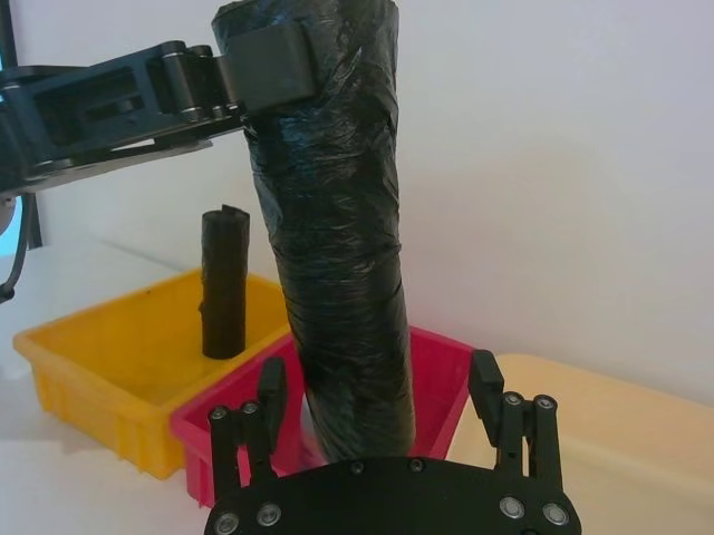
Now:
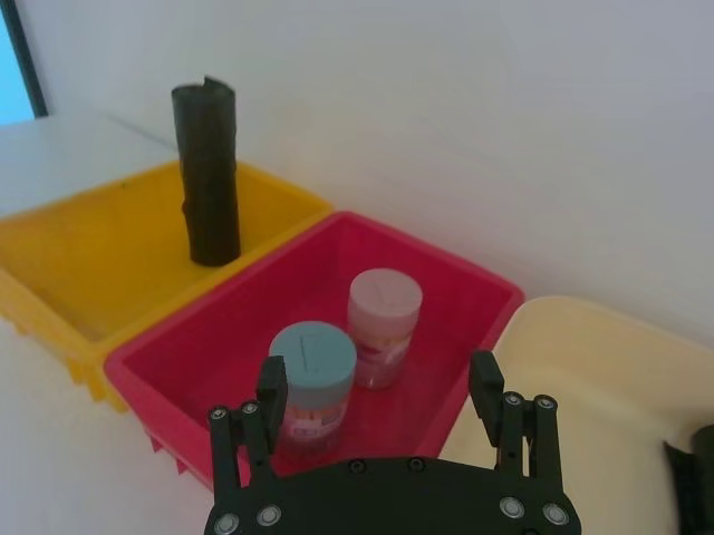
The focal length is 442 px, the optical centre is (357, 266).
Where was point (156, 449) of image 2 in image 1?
[200, 505]
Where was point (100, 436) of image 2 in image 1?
[148, 499]
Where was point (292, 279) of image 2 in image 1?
[298, 359]
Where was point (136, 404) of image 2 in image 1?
[201, 447]
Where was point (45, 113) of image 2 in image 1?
[40, 244]
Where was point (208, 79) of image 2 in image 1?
[225, 206]
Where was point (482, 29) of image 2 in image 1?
[428, 167]
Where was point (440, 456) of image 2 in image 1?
[442, 458]
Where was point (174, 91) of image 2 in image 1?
[204, 215]
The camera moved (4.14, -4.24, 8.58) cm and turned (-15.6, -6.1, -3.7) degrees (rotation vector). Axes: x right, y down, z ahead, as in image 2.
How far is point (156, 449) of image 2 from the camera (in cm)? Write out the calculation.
In image 1: (200, 505)
Lens distortion: small
With the camera's turn undone = (200, 505) rotated by (15.6, 6.1, 3.7) degrees = (254, 354)
Disparity in x = 254 − 156 = 98 px
Pixels from centre = 254 − 357 = -103 px
Depth = (focal length × move right − pixels from centre × move ahead) / disparity = (442 × 4.14 − (-103) × 8.58) / 98 = (1829.88 − (-883.74)) / 98 = 2713.62 / 98 = 27.7 cm
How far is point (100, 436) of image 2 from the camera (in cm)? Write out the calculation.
In image 1: (148, 499)
Lens distortion: small
With the camera's turn undone = (148, 499) rotated by (15.6, 6.1, 3.7) degrees = (210, 345)
Disparity in x = 210 − 100 = 110 px
Pixels from centre = 210 − 357 = -147 px
Depth = (focal length × move right − pixels from centre × move ahead) / disparity = (442 × 4.14 − (-147) × 8.58) / 110 = (1829.88 − (-1261.26)) / 110 = 3091.14 / 110 = 28.1 cm
